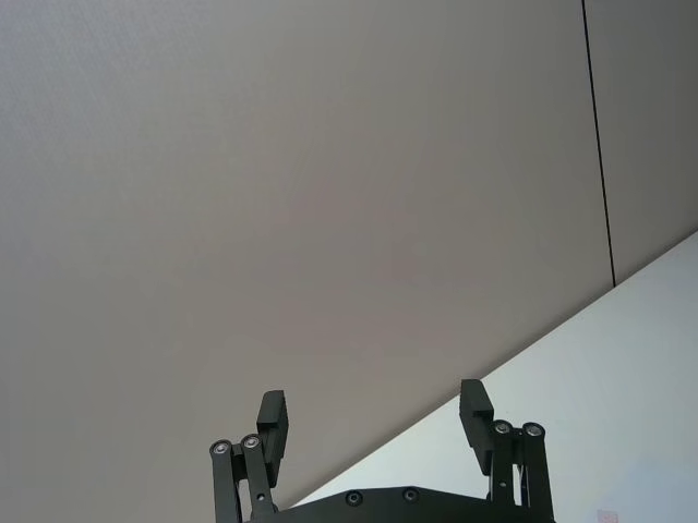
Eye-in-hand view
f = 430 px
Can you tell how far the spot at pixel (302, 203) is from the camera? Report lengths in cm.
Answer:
34.8 cm.
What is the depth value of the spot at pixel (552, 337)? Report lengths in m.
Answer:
0.445 m.
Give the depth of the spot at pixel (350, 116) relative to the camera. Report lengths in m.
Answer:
0.355 m.
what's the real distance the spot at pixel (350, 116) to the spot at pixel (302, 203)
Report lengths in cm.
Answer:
8.3 cm.
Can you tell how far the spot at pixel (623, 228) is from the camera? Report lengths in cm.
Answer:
59.8 cm.
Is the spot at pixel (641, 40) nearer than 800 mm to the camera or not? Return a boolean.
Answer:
True
